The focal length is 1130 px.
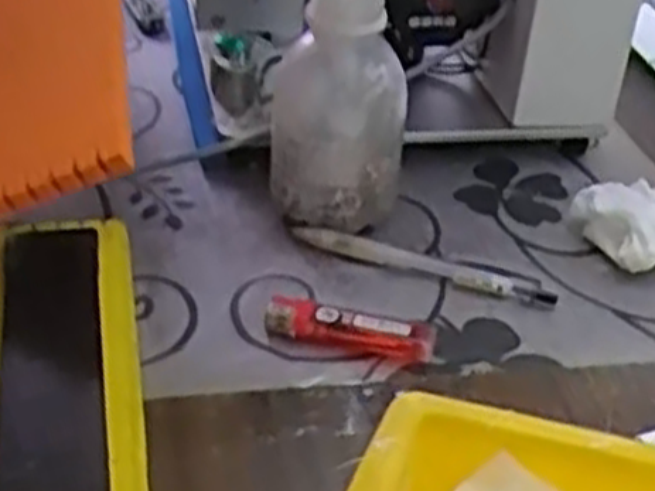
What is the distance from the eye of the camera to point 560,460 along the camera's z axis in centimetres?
36.9

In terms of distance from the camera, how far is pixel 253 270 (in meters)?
0.574

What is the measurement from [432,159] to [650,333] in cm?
17.8

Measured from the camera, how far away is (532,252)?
0.606 meters

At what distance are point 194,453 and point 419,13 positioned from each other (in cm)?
30.8

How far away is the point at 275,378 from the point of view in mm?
500

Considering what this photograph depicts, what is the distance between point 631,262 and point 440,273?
3.96 inches

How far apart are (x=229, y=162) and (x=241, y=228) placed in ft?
0.161

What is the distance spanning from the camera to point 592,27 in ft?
2.083

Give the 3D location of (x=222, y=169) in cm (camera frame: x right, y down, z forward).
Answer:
(-6.0, -4.4, 65.5)

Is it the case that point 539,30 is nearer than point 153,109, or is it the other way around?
point 539,30

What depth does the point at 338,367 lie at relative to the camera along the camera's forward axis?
1.672 feet

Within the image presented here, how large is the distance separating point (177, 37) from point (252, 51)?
0.173m

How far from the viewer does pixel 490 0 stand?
0.660 m

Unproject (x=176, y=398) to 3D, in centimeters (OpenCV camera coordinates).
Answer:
(-6.6, 6.7, 49.5)

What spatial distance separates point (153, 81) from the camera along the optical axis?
2.471 ft

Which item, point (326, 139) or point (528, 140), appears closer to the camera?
point (326, 139)

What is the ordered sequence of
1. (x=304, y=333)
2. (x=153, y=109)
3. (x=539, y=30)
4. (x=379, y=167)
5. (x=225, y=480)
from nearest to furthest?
(x=225, y=480) < (x=304, y=333) < (x=379, y=167) < (x=539, y=30) < (x=153, y=109)

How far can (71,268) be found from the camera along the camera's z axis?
54.5 centimetres

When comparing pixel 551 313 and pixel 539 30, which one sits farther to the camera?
pixel 539 30

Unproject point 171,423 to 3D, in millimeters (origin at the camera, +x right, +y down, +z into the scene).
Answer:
(-65, 75, 478)

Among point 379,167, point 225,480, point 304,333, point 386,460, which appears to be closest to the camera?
point 386,460

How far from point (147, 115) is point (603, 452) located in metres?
0.441
